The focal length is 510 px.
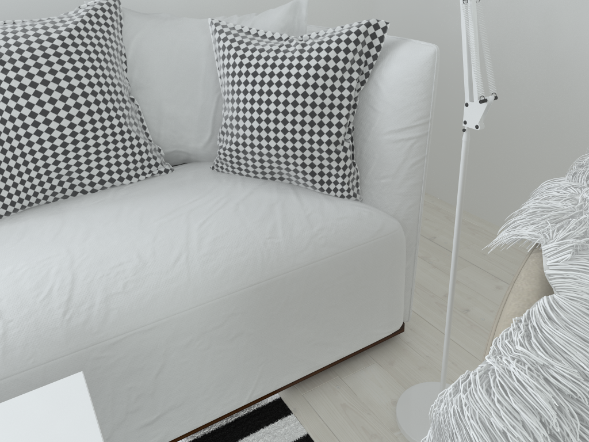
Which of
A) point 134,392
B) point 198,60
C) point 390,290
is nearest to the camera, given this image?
point 134,392

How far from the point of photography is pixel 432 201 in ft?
7.06

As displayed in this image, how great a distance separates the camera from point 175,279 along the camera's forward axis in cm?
100

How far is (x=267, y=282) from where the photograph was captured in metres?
1.06

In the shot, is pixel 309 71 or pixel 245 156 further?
pixel 245 156

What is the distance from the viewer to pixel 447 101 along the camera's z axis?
6.48 feet

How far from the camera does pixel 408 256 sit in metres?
1.30

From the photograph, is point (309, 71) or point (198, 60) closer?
point (309, 71)

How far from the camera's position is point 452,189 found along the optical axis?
2.09 m

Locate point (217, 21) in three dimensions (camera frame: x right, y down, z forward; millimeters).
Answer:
(-195, -504, 1287)

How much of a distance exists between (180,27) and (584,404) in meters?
1.32

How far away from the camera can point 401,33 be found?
208 cm

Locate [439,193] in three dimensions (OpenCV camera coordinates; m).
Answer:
(0.61, -0.12, 2.16)

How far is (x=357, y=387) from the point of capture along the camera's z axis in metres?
1.26

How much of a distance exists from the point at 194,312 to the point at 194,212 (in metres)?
0.25

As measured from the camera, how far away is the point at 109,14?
1.32m

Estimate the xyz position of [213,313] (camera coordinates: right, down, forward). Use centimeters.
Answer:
(-16, 18, 102)

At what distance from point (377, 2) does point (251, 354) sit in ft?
5.47

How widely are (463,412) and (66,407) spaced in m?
0.44

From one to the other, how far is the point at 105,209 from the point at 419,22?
1.44m

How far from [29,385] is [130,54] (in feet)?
2.86

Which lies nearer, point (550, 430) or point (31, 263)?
point (550, 430)

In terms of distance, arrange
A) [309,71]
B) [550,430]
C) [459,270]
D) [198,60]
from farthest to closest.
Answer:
[459,270], [198,60], [309,71], [550,430]
